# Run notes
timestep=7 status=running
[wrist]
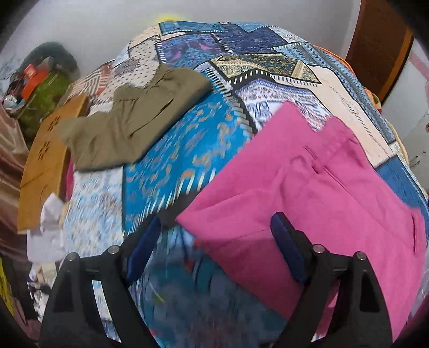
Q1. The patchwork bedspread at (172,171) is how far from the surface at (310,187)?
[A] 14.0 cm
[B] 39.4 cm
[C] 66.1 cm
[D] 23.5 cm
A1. [A]

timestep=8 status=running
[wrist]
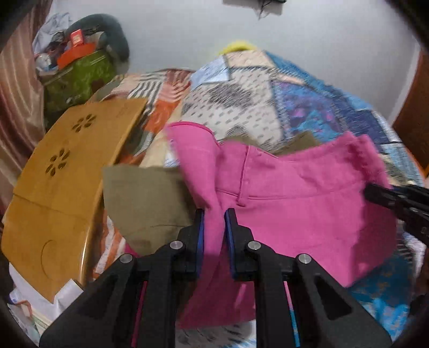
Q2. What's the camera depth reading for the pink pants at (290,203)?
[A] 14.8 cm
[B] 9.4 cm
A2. [A]

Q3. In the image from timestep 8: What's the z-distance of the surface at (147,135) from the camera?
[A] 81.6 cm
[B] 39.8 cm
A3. [B]

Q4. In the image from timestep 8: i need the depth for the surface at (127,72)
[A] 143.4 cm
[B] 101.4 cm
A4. [B]

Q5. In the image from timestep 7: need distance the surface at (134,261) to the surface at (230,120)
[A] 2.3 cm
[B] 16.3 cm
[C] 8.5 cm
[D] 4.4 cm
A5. [B]

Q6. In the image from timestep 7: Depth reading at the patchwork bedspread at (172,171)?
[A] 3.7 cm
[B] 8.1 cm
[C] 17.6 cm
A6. [C]

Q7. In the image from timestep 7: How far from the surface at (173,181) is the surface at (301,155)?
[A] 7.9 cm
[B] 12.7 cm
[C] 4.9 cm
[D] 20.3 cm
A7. [B]

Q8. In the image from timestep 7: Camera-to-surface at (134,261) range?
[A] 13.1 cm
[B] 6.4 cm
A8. [B]

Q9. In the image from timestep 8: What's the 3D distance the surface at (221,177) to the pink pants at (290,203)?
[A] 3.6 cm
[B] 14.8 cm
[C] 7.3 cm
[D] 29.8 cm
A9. [C]

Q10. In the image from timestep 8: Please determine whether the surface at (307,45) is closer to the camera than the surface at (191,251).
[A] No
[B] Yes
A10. [A]

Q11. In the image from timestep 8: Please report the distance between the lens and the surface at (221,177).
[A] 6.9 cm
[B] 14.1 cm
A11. [B]

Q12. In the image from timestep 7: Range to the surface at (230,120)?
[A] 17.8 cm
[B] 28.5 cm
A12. [A]

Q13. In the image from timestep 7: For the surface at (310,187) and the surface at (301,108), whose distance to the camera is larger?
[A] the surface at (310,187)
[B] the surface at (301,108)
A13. [B]

